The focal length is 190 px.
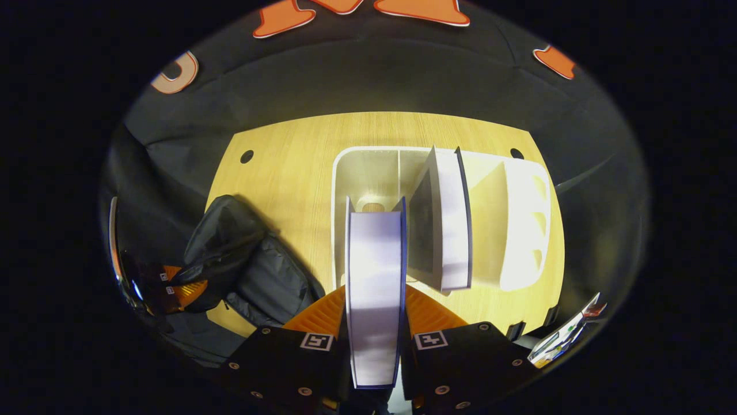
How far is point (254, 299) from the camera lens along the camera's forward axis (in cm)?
35.8

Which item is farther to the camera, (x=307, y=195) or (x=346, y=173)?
(x=307, y=195)

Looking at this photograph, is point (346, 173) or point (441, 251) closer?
point (441, 251)

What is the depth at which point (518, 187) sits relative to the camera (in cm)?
21.9

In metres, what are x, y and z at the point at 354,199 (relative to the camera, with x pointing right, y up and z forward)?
(-0.032, 0.031, 0.376)

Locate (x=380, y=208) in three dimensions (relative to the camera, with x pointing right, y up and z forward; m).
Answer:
(0.023, 0.010, 0.406)

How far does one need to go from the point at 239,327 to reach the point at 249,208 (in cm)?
42.3

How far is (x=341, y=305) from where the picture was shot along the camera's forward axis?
0.108 m

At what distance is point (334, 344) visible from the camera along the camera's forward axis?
0.061m

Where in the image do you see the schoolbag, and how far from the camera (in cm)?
(253, 271), 36.8 cm

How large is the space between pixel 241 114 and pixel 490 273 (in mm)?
793

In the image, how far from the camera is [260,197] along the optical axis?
45.2 centimetres

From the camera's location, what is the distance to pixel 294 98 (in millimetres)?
379

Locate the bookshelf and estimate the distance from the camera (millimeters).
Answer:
(518, 219), 218 millimeters

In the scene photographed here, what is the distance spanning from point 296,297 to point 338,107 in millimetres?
562

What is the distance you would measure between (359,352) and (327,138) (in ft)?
1.761

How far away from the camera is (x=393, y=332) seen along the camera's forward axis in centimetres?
8.9

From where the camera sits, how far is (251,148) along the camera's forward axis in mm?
505

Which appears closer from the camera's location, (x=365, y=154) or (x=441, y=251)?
(x=441, y=251)
